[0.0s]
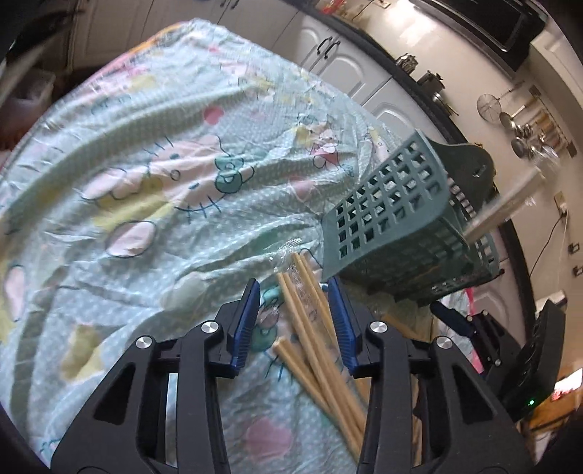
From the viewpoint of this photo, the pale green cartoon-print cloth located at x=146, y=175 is 5.1 inches away.
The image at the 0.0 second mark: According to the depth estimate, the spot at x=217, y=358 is 2.5 inches from the camera.
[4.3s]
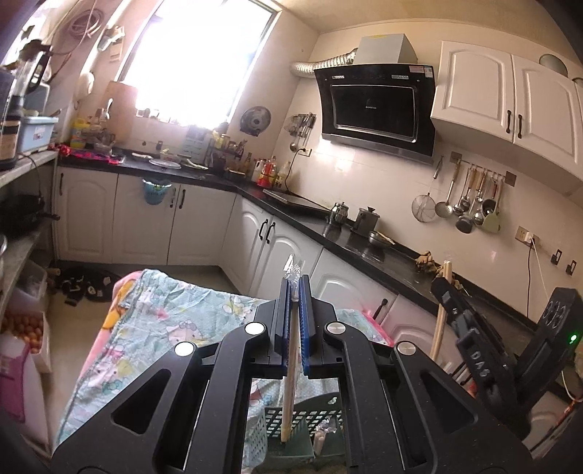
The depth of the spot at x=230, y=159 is 72.2 inches.
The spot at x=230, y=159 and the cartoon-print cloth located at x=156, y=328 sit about 66.6 inches from each other.
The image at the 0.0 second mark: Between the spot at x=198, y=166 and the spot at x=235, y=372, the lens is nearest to the spot at x=235, y=372.
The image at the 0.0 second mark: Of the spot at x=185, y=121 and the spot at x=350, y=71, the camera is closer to the spot at x=185, y=121.
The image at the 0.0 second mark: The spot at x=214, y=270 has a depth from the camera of 5.2 inches.
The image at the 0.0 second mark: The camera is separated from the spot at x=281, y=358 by 5.1 inches.
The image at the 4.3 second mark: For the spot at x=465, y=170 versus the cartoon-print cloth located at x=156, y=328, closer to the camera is the cartoon-print cloth located at x=156, y=328.
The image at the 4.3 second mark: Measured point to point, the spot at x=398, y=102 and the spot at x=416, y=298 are 41.7 inches apart.
